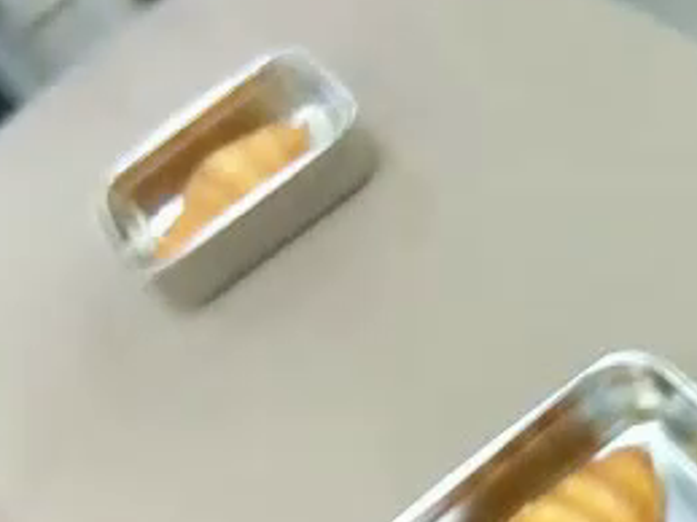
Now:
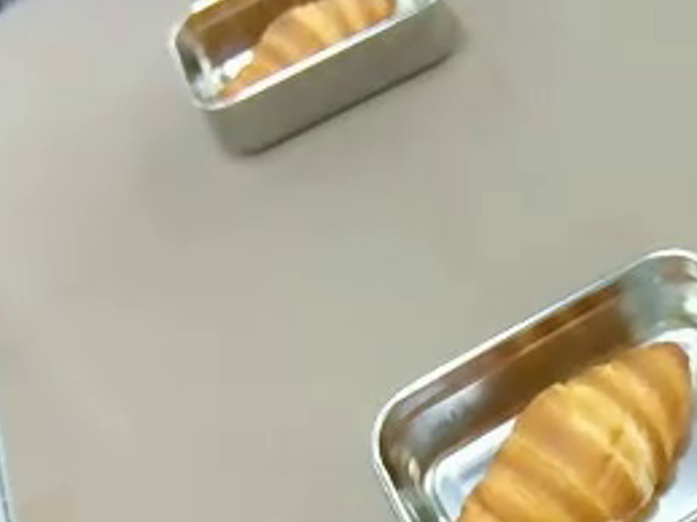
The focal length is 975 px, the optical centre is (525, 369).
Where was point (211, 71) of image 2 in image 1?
[144, 227]
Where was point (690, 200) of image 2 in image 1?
[628, 289]
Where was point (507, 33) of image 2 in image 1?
[424, 143]
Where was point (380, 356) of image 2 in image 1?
[354, 498]
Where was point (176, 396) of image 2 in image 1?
out of view
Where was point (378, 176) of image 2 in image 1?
[322, 313]
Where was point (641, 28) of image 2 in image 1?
[555, 114]
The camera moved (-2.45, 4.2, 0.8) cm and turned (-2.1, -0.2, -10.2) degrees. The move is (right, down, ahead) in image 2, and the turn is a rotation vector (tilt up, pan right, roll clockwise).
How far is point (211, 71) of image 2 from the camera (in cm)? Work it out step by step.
In image 1: (144, 227)
Lens distortion: too large to triangulate
Estimated depth ≈ 68.6 cm
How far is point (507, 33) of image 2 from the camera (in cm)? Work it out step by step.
In image 1: (424, 143)
Lens distortion: too large to triangulate
Estimated depth ≈ 64.9 cm
